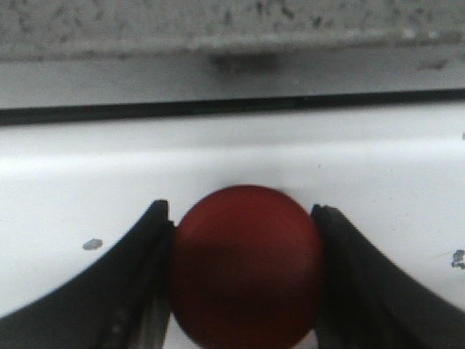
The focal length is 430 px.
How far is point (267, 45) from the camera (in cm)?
9.1
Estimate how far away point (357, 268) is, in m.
0.085
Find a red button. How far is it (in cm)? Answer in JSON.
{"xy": [247, 258], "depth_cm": 9.6}
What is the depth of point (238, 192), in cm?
10.5
